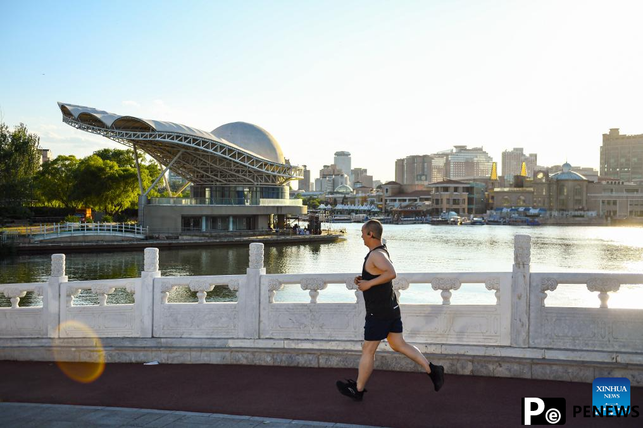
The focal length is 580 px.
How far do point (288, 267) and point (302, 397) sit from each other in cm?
3388

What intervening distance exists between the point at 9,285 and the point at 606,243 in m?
70.2

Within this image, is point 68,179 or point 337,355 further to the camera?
point 68,179

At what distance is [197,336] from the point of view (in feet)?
24.5

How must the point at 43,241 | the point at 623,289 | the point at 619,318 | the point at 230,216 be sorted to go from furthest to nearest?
1. the point at 230,216
2. the point at 43,241
3. the point at 623,289
4. the point at 619,318

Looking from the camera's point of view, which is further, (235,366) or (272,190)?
(272,190)

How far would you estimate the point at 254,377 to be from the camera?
6629 mm

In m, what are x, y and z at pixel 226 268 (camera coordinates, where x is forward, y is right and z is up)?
(38.06, -6.30, -3.60)

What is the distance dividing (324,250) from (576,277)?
48320mm

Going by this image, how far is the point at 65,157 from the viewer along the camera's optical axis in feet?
218

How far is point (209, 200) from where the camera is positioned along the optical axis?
60.3 m

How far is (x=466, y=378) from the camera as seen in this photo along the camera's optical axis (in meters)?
6.38

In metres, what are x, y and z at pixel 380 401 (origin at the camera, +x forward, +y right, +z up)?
(5.66, 0.58, -1.84)

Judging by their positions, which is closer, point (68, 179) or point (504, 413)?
point (504, 413)

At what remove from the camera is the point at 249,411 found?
215 inches

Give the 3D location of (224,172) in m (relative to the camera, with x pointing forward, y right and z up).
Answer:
(67.19, -11.26, 4.80)

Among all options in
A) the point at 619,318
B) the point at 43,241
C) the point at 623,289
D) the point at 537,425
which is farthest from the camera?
the point at 43,241

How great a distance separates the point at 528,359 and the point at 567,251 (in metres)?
53.6

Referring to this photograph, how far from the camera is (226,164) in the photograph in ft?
213

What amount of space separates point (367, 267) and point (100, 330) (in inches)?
166

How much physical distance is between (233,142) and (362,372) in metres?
68.5

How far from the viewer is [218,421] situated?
16.5ft

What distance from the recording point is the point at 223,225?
62.1 meters
